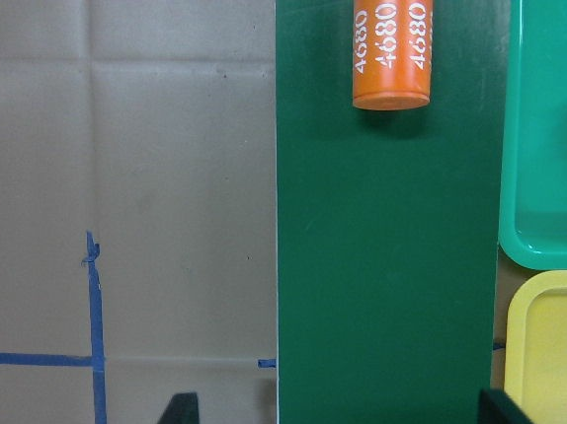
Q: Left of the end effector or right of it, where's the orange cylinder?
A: right
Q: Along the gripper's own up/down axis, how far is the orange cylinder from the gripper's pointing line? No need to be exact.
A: up: 16 centimeters
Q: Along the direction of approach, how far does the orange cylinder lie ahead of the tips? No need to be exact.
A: 11 centimeters
